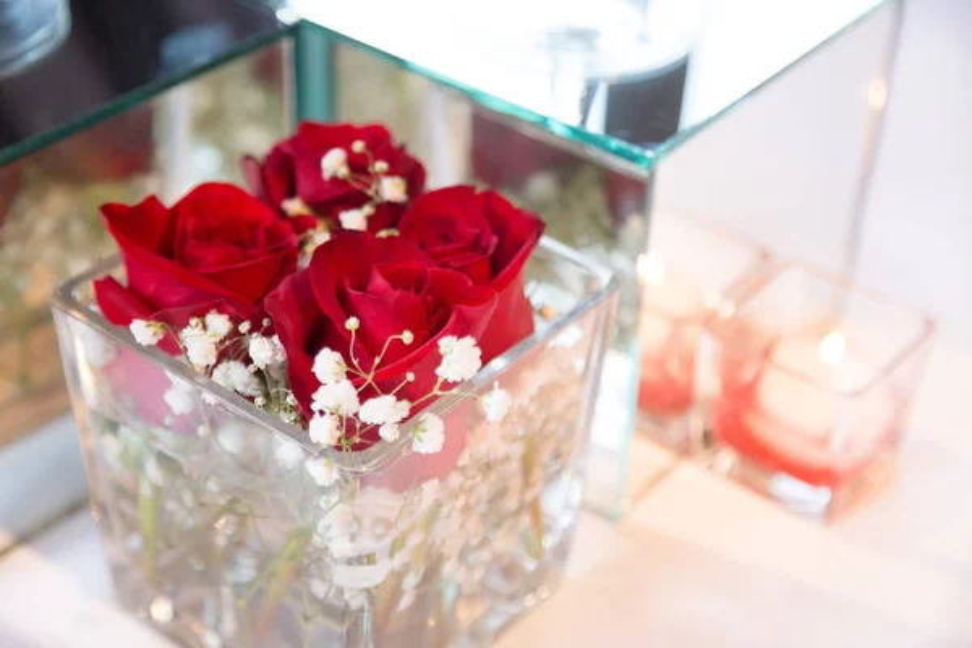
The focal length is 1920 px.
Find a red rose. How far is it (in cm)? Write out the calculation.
Position in the image: (378, 311)
Edges: (274, 323), (494, 303)
Span in the image = √((494 - 274)² + (323 - 303)²) = 221 px
Real span ≈ 5.2 cm
Depth = focal length × real span / span in the image = 1920 × 5.2 / 221 = 45.2 cm
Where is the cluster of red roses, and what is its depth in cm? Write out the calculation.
Position in the image: (332, 260)
Edges: (119, 243), (520, 269)
Span in the image = √((520 - 119)² + (269 - 243)²) = 402 px
Real span ≈ 9.9 cm
Depth = focal length × real span / span in the image = 1920 × 9.9 / 402 = 47.3 cm
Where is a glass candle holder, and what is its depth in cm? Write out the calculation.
Position in the image: (817, 389)
Edges: (788, 506), (843, 279)
Span in the image = √((843 - 788)² + (506 - 279)²) = 234 px
Real span ≈ 7.2 cm
Depth = focal length × real span / span in the image = 1920 × 7.2 / 234 = 59.1 cm
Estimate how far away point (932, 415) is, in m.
0.634
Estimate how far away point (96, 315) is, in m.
0.481
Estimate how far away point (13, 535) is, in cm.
55.8
